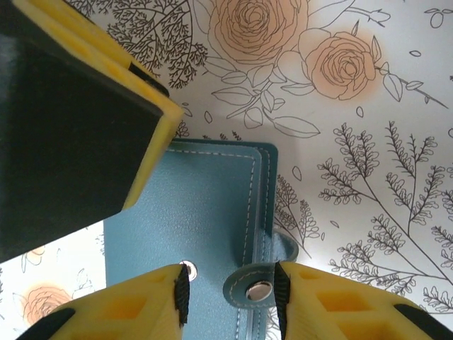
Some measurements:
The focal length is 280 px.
<question>In the image from the wrist camera, what shift lines the gripper up on the teal card holder seen at (203,209), in cm?</question>
<answer>1.1 cm to the left, then 1.0 cm up</answer>
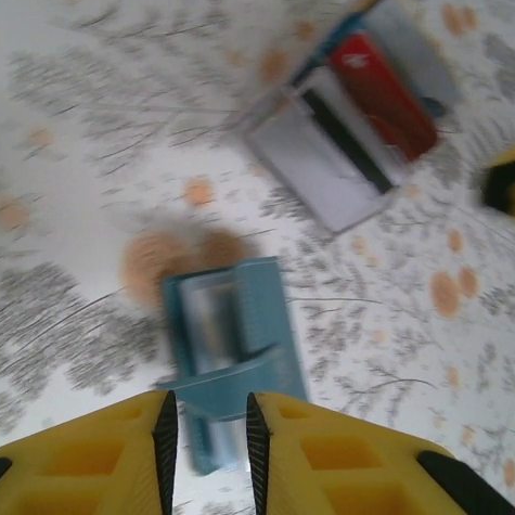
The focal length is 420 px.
<question>In the image from the wrist camera, what shift lines the gripper up on the red card seen at (396,114), in cm?</question>
<answer>11.4 cm to the right, then 3.7 cm up</answer>
